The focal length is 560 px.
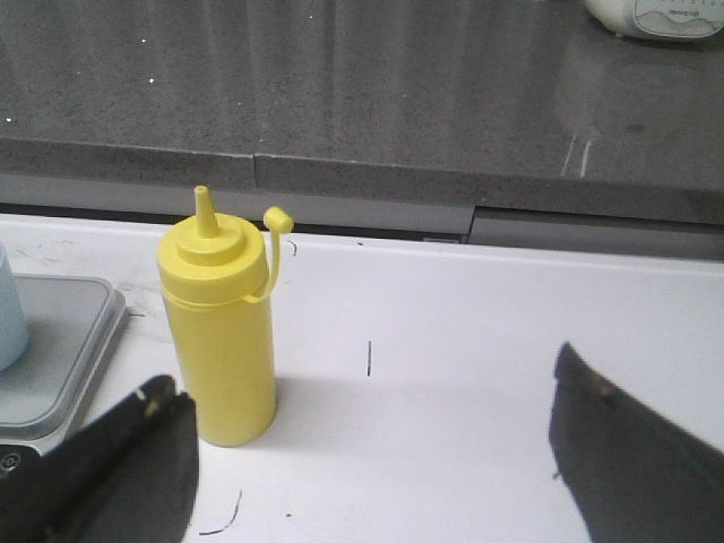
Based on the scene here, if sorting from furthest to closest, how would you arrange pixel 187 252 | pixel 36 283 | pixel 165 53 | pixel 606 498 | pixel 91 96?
pixel 165 53 → pixel 91 96 → pixel 36 283 → pixel 187 252 → pixel 606 498

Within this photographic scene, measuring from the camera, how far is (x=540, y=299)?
540 millimetres

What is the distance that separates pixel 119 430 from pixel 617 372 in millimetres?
470

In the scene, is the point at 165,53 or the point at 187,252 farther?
the point at 165,53

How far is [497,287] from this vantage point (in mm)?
550

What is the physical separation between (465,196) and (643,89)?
344mm

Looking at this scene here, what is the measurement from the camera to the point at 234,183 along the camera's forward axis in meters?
0.554

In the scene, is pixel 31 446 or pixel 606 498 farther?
pixel 31 446

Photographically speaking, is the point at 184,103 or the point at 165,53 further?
the point at 165,53

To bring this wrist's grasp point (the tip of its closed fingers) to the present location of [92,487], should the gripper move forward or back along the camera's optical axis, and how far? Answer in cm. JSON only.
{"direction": "back", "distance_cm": 3.9}

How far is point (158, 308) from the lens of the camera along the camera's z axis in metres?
0.501

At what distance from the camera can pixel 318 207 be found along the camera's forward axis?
23.01 inches

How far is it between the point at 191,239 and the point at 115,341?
213 mm

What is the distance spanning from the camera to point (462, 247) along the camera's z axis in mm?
597

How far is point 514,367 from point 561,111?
337 millimetres

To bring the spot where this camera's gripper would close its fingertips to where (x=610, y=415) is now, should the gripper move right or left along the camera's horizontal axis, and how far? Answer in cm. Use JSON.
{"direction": "right", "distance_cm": 3.7}

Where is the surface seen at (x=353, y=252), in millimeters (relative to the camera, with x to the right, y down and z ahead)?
(-5, -6, 580)

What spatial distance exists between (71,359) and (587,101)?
2.021ft

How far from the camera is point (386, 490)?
0.382 metres

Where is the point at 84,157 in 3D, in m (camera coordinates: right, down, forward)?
(-0.264, -0.097, 0.542)

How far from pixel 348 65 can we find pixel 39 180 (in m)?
0.389

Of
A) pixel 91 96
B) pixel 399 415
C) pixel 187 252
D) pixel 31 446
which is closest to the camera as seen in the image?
pixel 187 252

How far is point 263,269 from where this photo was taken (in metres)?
0.318

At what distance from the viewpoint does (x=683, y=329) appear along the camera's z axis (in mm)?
520

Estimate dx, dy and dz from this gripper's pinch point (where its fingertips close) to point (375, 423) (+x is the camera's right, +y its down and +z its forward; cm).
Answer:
(0.9, 9.3, 30.6)

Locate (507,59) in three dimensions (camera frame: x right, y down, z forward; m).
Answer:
(0.207, -0.277, 0.781)

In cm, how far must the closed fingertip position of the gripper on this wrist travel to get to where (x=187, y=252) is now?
20.9
